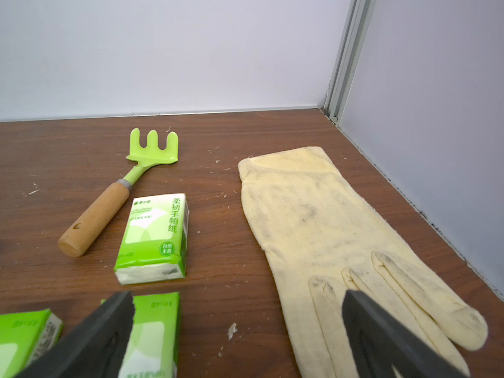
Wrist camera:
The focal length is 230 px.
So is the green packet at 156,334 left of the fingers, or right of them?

Measured against the claw, the green packet at 156,334 lies left.

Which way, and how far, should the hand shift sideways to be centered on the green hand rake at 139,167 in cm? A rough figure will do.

The lateral move that lines the hand up with the green hand rake at 139,167 is 12 centimetres left.

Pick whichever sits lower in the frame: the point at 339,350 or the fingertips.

The point at 339,350 is lower in the frame.

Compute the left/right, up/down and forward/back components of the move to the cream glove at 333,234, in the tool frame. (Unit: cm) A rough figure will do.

The fingertips will meet the cream glove at 333,234 after a gripper-frame move of 10 centimetres right, 6 centimetres down and 11 centimetres forward.

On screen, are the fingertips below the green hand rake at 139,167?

Yes.

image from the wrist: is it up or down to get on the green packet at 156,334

In my own camera frame, to point at the green packet at 156,334 I have to go down.

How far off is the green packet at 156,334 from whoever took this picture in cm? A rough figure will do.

The camera is separated from the green packet at 156,334 by 14 centimetres.

